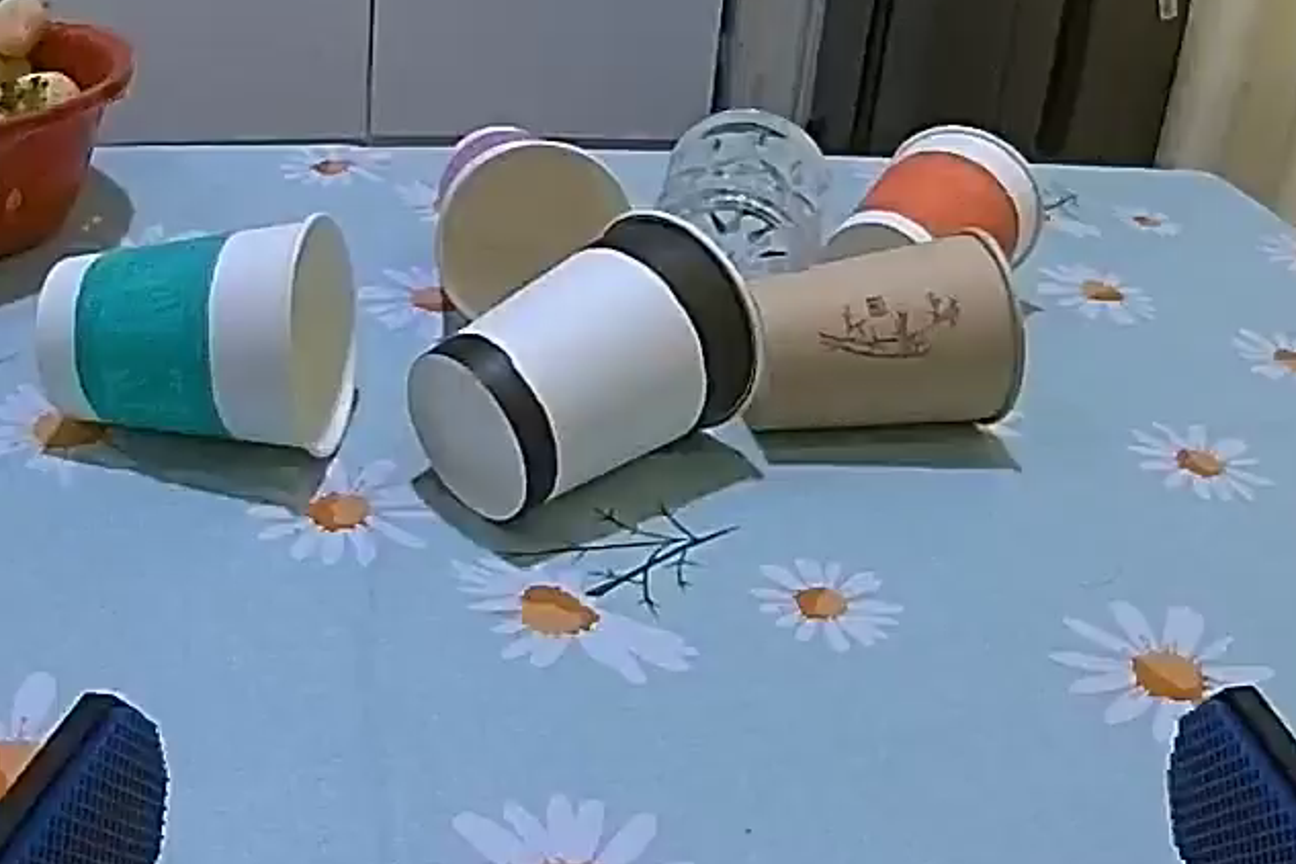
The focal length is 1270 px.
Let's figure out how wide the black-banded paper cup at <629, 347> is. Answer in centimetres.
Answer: 6.0 cm.
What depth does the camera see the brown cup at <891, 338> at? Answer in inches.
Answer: 16.2 in.
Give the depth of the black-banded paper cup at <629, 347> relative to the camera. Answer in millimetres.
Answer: 371 mm.
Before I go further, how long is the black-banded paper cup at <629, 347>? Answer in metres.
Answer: 0.110 m.
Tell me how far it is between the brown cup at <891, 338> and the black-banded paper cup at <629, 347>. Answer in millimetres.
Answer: 94 mm.
